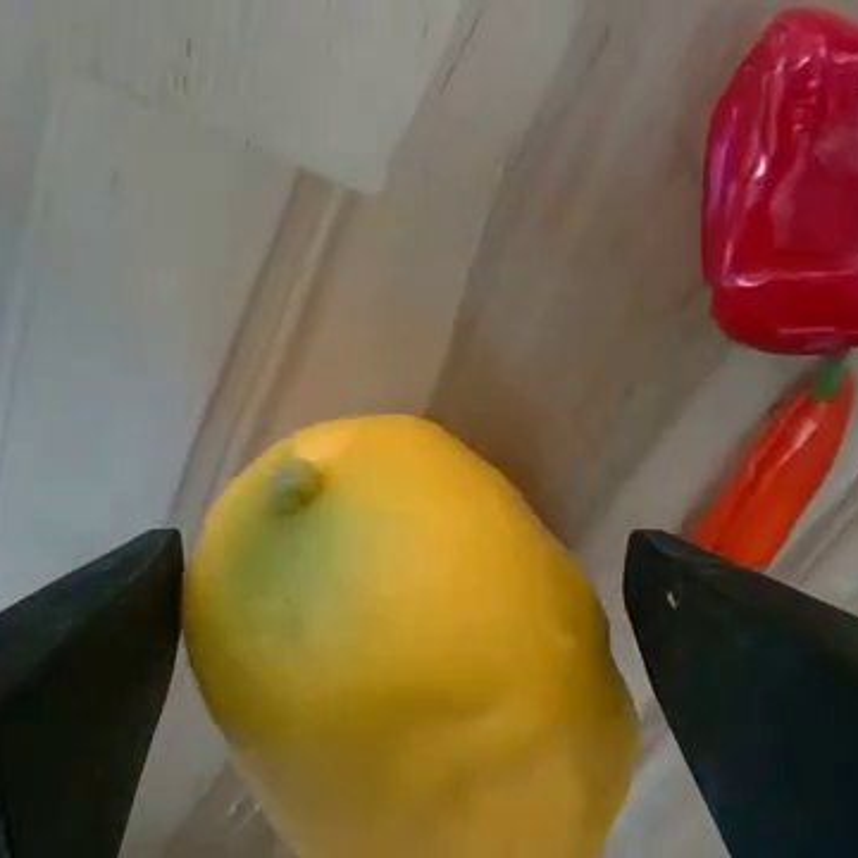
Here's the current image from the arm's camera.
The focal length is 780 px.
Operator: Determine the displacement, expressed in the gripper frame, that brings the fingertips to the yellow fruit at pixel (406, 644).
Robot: left by 0.2 cm / down by 0.0 cm / back by 1.8 cm
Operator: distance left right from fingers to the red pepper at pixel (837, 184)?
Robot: right by 4.6 cm
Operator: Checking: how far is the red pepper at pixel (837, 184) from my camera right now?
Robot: 8.6 cm
